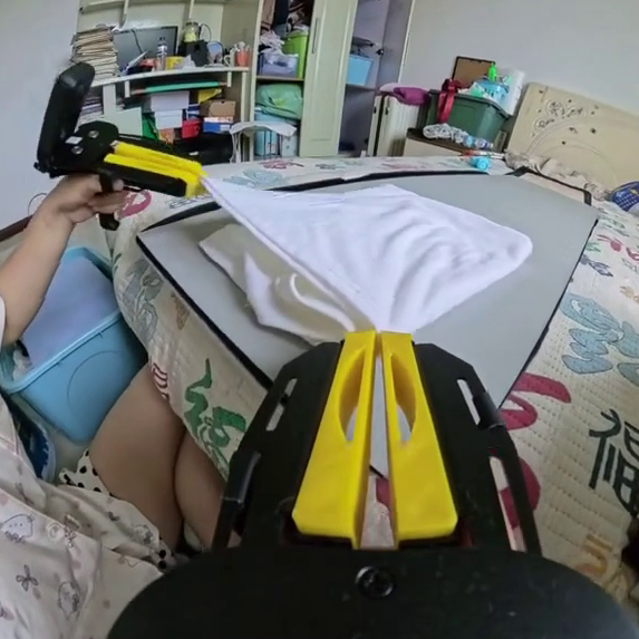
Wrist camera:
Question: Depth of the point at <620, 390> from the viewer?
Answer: 10.3 inches

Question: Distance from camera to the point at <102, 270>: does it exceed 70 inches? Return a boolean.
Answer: false

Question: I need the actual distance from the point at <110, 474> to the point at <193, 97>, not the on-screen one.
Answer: 137.6 inches

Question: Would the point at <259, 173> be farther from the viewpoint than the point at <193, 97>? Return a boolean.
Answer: false

